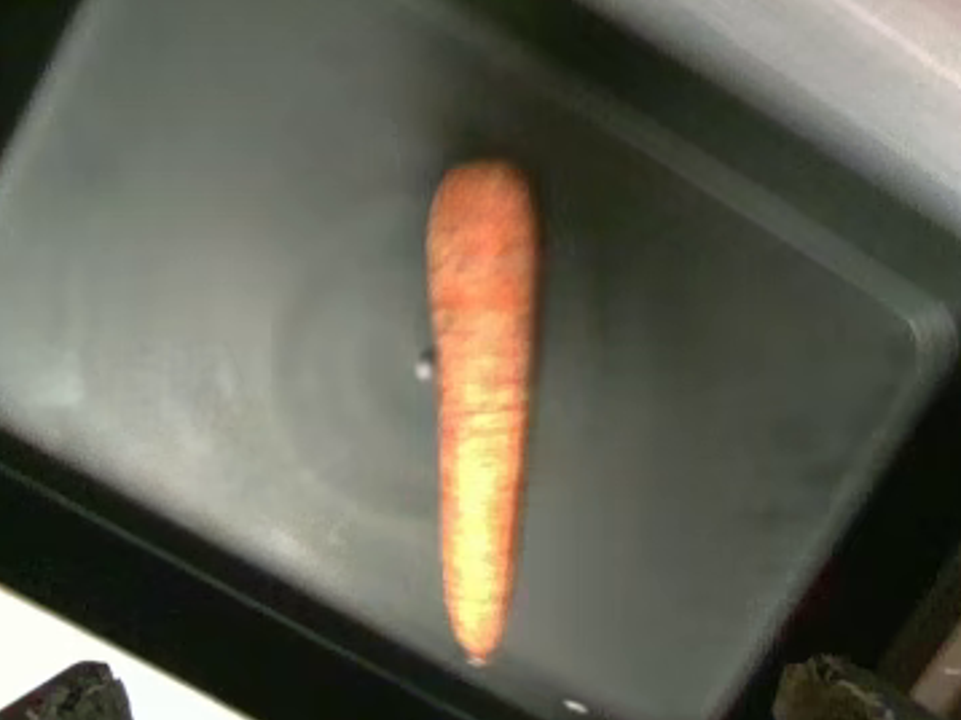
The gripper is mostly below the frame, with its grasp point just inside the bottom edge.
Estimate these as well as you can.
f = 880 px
### What's the forward offset of the black tray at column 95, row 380 from the fingertips along the tool axis? A rough figure will do.
6 inches

### Do you need to move left to be aligned with the black tray? (yes/no)
yes

### Figure out the three-component gripper-frame offset to the carrot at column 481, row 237. A rough figure will do.
right by 0 inches, up by 1 inch, forward by 5 inches

